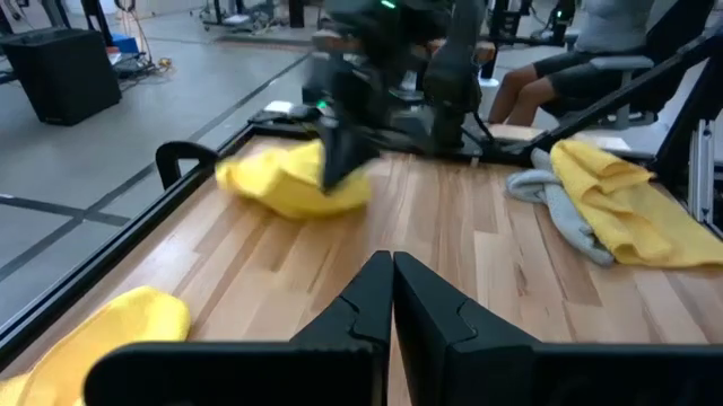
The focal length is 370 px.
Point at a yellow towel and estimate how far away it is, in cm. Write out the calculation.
Pixel: (646, 229)
Opposite edges: (558, 142), (684, 265)
Size in pixels = sqrt((684 - 558)^2 + (265 - 142)^2) = 176 px
Actual size: about 22.5 cm
Depth = focal length * actual size / size in pixels = 370 * 22.5 / 176 = 47.3 cm
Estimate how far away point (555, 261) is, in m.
0.445
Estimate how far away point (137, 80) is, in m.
3.376
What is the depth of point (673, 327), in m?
0.368
